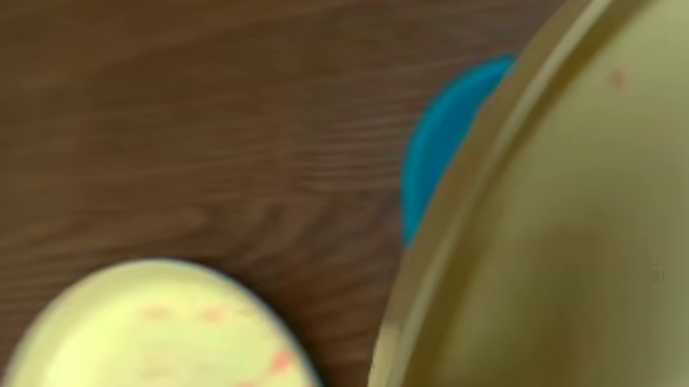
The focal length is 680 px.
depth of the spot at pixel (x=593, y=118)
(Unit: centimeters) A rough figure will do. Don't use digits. ten centimetres
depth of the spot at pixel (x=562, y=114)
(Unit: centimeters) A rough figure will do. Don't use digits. ten centimetres
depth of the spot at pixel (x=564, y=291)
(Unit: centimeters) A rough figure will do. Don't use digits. ten centimetres
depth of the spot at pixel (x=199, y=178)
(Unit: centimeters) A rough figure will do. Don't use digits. thirty-four centimetres
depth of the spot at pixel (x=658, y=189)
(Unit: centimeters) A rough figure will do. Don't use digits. ten centimetres
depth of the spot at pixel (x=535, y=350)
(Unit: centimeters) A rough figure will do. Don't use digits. ten centimetres
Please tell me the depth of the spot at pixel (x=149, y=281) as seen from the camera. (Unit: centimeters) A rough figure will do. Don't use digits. thirty-two centimetres
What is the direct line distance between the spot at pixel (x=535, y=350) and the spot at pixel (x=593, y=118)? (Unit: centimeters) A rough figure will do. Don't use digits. four centimetres
